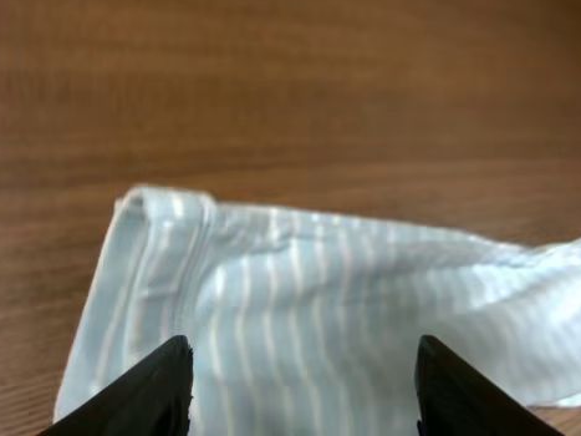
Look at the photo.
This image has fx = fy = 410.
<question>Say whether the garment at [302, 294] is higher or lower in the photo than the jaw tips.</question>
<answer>The garment at [302, 294] is higher in the photo.</answer>
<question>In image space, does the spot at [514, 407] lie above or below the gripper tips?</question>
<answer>The spot at [514, 407] appears below the gripper tips in the image.</answer>
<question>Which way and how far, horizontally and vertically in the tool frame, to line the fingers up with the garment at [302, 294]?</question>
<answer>It's 0.1 inches to the left and 1.4 inches down.</answer>
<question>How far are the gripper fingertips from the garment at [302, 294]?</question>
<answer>It measures 3.0 inches.</answer>
